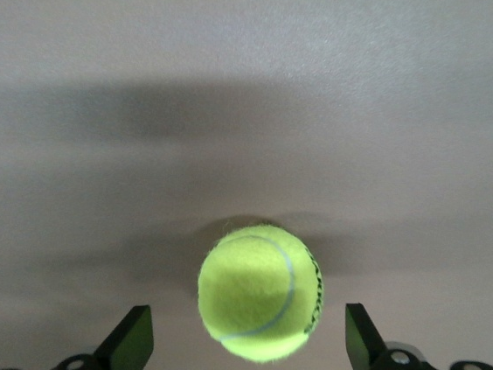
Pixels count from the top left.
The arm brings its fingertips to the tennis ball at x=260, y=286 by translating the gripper 6 millimeters right, 18 millimeters up and 10 millimeters back.
